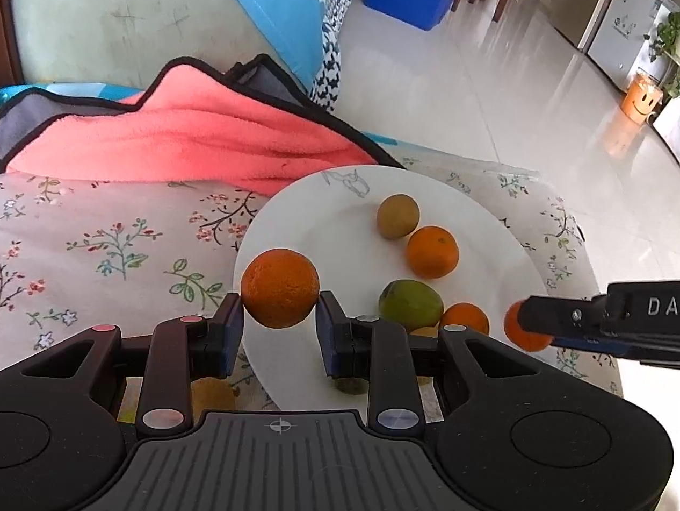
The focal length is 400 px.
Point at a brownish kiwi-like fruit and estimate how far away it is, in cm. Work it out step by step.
Position in the image: (397, 216)
Edges: (376, 227), (418, 206)
Size in pixels = sqrt((418 - 376)**2 + (227 - 206)**2) = 47 px
Actual size ~ 3.0 cm
Depth = focal length * actual size / size in pixels = 400 * 3.0 / 47 = 25.5 cm
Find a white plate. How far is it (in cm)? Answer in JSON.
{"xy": [334, 205], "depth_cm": 25.6}
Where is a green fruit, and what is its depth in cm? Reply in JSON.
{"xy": [409, 304], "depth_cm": 19.2}
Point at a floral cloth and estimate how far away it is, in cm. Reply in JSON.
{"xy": [12, 252], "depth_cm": 20.5}
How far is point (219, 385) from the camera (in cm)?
15.8
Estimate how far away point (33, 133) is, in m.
0.224
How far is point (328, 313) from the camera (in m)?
0.117
